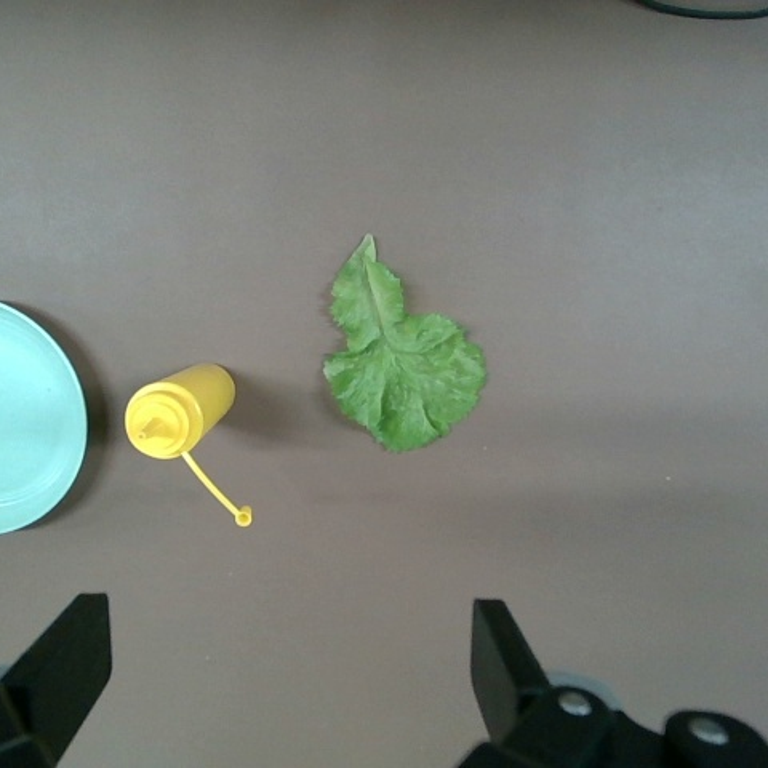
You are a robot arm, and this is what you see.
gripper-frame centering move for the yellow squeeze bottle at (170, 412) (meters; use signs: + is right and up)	[-0.085, 0.021]
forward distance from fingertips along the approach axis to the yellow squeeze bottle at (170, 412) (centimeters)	20.4
